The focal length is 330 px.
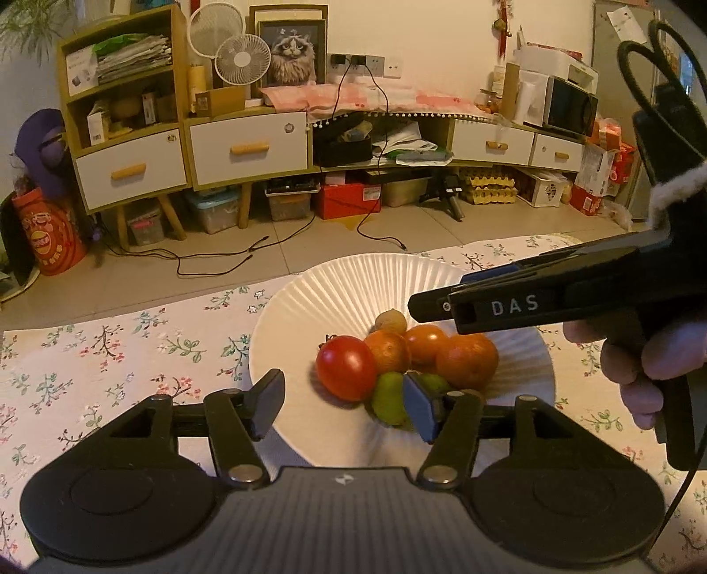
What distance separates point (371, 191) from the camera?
112.1cm

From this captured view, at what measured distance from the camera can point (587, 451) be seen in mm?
55

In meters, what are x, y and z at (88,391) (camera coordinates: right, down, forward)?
(-0.210, 0.074, 0.204)

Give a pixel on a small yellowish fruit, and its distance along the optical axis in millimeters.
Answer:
[390,321], 238 millimeters

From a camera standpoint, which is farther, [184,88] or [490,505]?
[184,88]

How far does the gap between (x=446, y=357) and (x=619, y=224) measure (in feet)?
6.503

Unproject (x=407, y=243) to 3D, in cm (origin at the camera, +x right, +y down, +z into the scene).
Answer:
(20.4, -18.7, 102.3)

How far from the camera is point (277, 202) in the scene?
3.504 ft

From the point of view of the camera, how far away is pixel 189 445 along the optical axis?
7.28 inches

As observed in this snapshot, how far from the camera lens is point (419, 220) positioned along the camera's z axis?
1.151 metres

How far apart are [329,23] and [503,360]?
1.279 m

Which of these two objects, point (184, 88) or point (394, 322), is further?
point (184, 88)

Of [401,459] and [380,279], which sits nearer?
[401,459]

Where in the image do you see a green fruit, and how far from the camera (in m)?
[389, 398], 0.188 m

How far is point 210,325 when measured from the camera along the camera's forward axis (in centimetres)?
27.0

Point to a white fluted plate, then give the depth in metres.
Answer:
(336,283), 0.265 metres

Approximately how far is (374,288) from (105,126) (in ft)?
3.322

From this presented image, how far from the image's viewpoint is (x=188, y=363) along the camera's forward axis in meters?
0.236

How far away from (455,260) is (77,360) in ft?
1.325

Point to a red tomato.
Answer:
(347,368)

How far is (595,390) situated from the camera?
8.42 inches
